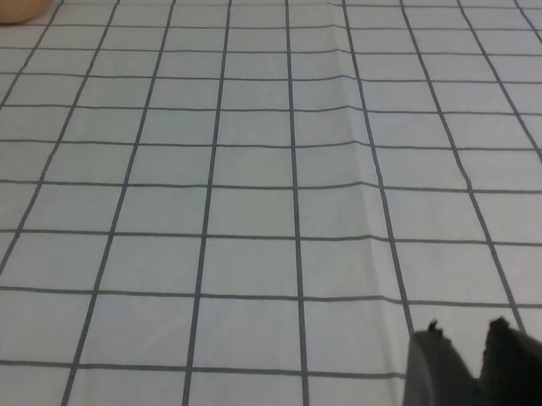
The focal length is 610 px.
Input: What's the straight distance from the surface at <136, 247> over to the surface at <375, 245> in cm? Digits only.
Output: 11.7
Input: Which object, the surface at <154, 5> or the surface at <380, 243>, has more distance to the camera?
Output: surface at <154, 5>
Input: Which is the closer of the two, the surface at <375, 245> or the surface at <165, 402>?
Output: surface at <165, 402>
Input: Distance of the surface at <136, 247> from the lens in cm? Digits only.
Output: 29.9
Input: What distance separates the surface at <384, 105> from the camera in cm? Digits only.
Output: 38.6
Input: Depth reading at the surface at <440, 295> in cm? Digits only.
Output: 27.4
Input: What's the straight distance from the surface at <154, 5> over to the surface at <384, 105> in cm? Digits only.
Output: 22.9
